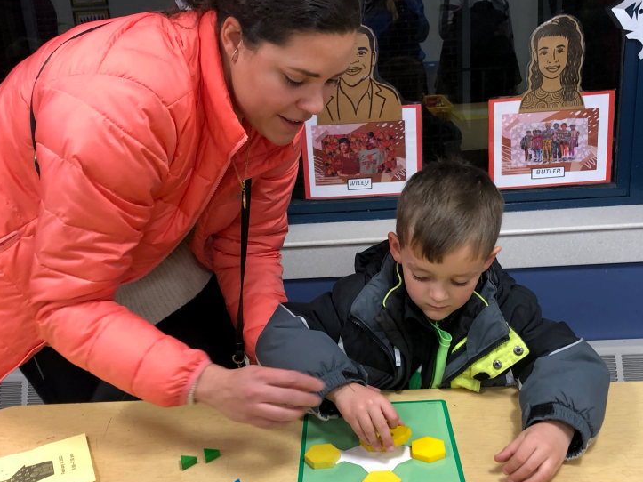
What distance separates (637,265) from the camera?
189cm

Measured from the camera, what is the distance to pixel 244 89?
1.02 m

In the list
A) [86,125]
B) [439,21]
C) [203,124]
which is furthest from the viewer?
[439,21]

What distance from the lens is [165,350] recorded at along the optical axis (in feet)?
3.11

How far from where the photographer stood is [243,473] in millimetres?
961

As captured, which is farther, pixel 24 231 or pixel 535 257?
pixel 535 257

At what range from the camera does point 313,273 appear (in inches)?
74.5

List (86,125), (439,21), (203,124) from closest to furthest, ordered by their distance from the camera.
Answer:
(86,125) → (203,124) → (439,21)

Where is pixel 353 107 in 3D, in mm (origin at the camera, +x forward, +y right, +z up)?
(1885, 92, 383)

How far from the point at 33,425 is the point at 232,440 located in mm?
349

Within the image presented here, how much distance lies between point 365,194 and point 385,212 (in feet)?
0.26

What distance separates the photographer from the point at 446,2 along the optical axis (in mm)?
1792

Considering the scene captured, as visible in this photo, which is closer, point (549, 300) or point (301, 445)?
point (301, 445)

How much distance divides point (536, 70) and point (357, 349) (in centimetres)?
106

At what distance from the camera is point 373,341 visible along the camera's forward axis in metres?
1.21

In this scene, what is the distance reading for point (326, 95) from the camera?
3.40 ft

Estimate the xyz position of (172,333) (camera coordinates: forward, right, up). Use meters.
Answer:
(1.39, -0.32, -0.20)

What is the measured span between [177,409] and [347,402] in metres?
0.31

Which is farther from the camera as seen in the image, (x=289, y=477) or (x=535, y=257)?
(x=535, y=257)

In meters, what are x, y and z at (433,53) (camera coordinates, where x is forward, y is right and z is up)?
(1.84, 0.31, 0.52)

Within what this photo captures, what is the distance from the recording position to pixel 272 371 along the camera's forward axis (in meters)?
0.94

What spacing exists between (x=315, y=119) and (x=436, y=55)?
15.0 inches

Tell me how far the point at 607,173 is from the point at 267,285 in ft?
3.81
